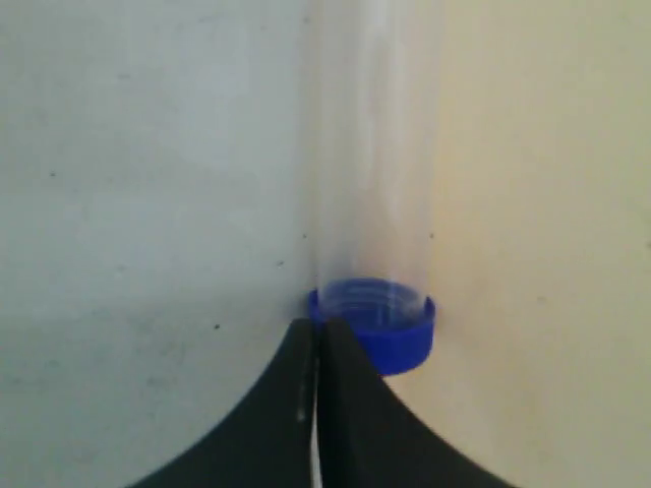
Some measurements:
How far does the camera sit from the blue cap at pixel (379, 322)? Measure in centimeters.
Close to 12.3 centimeters.
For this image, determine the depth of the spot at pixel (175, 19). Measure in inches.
The depth is 4.1 inches.
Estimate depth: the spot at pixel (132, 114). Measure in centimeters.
Depth: 10.7 centimeters.
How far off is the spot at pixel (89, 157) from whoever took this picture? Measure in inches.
Roughly 4.2 inches from the viewpoint.
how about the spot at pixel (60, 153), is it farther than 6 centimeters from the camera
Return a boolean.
true
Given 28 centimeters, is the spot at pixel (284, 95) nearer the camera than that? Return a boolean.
true
